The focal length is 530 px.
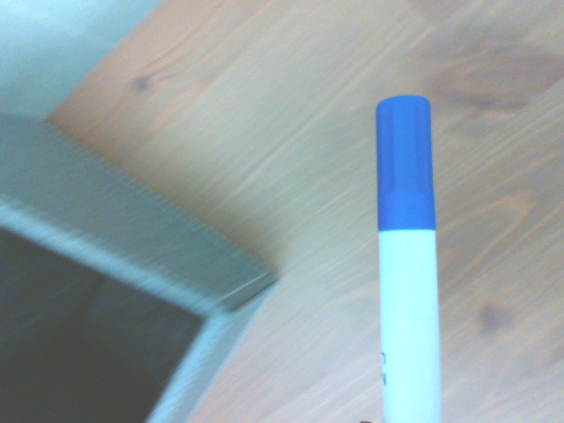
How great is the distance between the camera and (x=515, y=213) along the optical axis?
206 millimetres

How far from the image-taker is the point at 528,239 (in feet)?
0.673

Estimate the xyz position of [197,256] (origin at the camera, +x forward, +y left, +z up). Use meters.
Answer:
(0.185, 0.030, -0.017)

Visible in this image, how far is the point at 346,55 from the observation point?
212 mm

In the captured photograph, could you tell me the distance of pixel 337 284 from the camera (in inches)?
8.70

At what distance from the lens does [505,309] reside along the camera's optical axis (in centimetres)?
20.9

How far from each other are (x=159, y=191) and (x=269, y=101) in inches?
2.45

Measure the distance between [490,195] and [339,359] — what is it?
0.090 metres

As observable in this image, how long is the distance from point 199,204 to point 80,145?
6.1 cm

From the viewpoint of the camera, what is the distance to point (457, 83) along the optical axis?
20.5cm

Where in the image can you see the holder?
[115,256]

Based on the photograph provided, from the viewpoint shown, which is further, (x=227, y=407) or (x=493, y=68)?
(x=227, y=407)

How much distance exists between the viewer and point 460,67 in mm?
205

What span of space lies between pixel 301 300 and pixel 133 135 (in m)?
0.102

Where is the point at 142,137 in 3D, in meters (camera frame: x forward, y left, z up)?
(0.233, 0.061, 0.030)

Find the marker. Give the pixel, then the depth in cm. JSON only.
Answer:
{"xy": [408, 291], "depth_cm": 10.5}

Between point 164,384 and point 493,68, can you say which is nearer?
point 493,68

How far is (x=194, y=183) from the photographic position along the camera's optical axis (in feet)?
0.752
